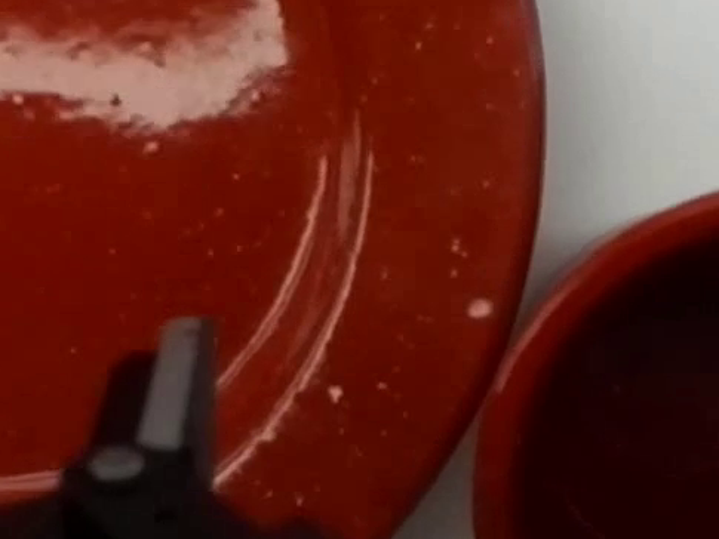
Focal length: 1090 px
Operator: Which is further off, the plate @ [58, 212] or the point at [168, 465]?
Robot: plate @ [58, 212]
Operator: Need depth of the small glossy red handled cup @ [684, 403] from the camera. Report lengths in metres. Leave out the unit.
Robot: 0.228
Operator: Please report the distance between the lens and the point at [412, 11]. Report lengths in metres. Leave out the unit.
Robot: 0.220
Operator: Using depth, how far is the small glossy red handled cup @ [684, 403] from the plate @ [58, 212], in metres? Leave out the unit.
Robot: 0.143
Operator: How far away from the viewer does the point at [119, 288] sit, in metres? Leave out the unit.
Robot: 0.245
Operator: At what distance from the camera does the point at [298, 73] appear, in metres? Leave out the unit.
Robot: 0.235
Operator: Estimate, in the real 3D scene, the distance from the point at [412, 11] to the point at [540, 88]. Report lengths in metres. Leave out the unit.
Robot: 0.030
